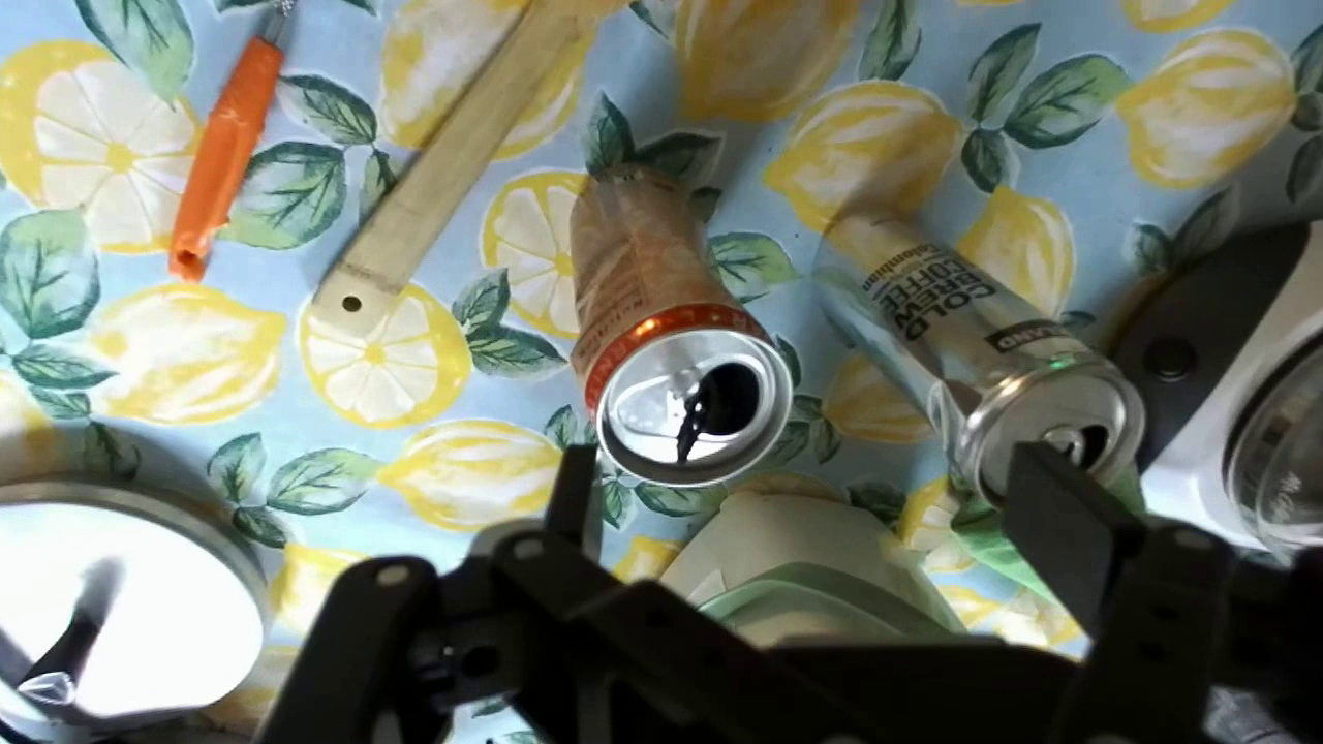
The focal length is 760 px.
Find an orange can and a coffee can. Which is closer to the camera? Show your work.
Orange can: pixel (665, 311), depth ≈ 19.5 cm
Coffee can: pixel (972, 321), depth ≈ 24.8 cm
Comparison: 19.5 < 24.8
Closer to the camera: orange can
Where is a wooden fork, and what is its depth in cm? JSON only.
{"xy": [445, 171], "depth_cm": 29.9}
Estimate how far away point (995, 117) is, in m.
0.335
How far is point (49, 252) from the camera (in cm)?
29.7
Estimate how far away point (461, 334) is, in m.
0.342
